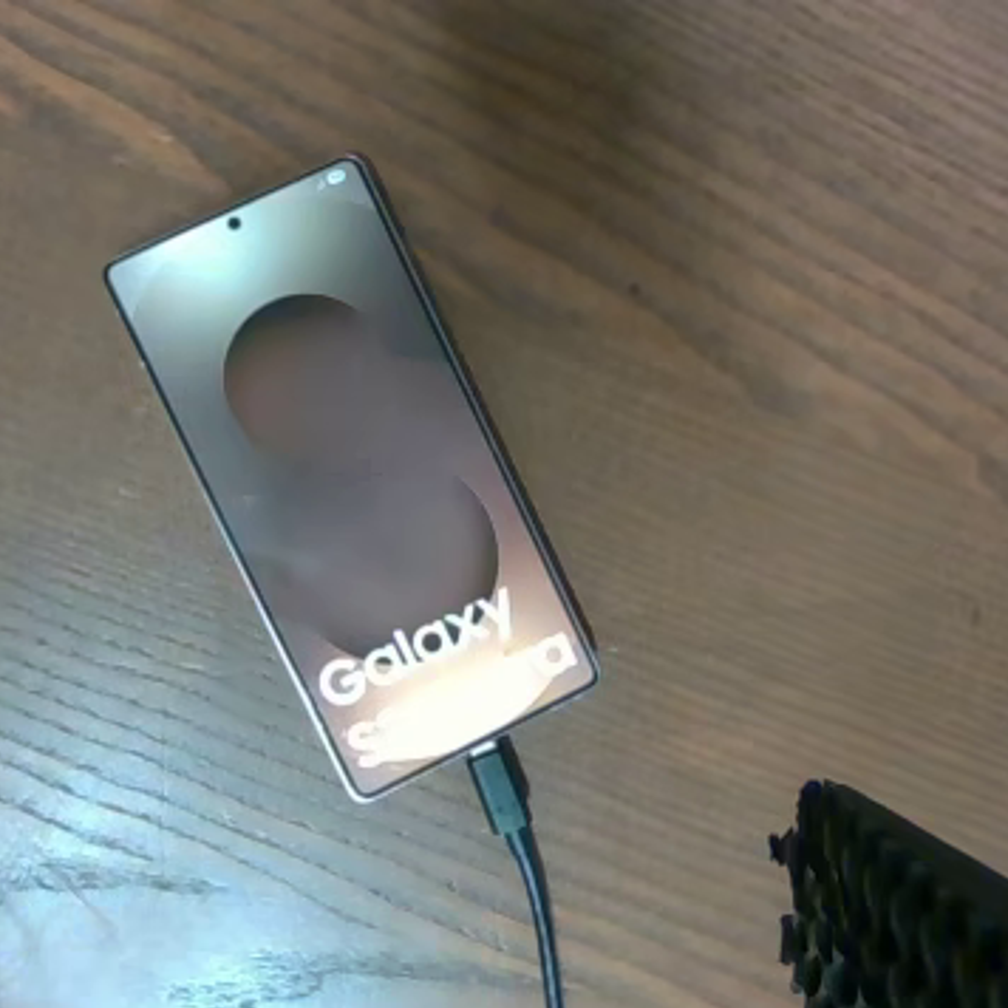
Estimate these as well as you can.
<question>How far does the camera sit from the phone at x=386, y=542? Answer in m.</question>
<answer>approximately 0.254 m</answer>
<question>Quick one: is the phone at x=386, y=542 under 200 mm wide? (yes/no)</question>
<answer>yes</answer>
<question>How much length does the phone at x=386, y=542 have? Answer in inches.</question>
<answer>approximately 6.3 in</answer>
